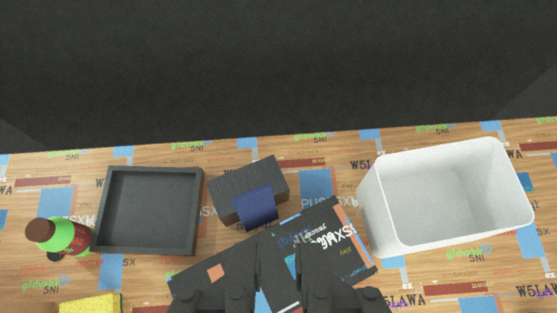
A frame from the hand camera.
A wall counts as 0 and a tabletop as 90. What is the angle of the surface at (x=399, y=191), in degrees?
90
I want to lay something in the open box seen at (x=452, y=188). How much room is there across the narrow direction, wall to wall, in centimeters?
11
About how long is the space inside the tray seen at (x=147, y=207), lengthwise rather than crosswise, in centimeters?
13
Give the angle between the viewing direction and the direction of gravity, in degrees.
22
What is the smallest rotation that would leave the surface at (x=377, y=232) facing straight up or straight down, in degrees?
90
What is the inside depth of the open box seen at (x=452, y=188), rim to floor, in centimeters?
12
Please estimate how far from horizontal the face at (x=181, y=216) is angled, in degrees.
0
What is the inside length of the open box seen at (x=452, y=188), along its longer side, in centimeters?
16
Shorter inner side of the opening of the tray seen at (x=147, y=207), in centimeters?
12
